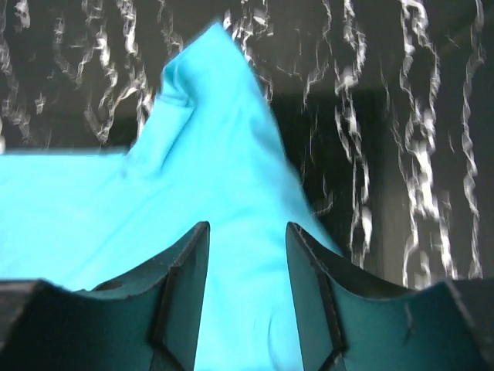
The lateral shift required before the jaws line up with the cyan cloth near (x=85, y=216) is 19.1 cm to the left.
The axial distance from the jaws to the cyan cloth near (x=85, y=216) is 12.1 cm.
